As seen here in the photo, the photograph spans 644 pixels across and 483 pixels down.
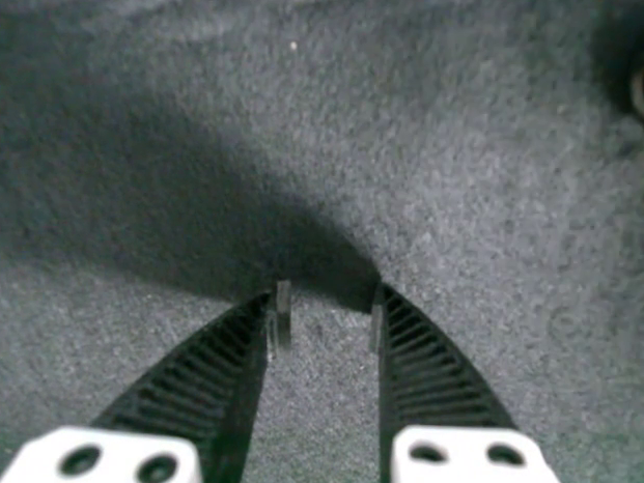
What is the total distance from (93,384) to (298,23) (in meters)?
0.12

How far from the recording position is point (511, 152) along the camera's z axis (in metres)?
0.11

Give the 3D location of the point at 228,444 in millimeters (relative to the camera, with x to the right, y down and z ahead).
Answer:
(-18, 38, 89)

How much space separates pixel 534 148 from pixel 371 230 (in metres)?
0.04

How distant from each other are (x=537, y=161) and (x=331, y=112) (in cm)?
4.9

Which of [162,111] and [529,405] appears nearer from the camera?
[162,111]

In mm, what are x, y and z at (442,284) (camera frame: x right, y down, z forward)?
(32, 11, 124)

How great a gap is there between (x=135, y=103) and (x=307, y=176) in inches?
1.65

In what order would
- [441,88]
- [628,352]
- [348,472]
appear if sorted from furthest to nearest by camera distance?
[348,472] > [628,352] > [441,88]

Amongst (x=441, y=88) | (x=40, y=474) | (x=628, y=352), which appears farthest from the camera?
(x=628, y=352)

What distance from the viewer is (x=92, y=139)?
11.0cm

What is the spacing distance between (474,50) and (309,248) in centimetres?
5.9

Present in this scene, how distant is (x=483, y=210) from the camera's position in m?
0.11

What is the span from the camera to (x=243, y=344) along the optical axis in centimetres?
10.5

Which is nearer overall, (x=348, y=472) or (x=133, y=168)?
(x=133, y=168)

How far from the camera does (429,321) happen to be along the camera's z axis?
108 mm

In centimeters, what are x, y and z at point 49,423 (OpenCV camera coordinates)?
(-8.7, 5.8, 15.1)

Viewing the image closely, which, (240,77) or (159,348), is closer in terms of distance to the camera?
(240,77)

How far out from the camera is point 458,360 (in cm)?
9.6

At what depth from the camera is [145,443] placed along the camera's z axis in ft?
0.24

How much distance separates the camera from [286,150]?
109 mm

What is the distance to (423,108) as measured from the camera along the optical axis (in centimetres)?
10.4

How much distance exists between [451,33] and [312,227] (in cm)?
5.3
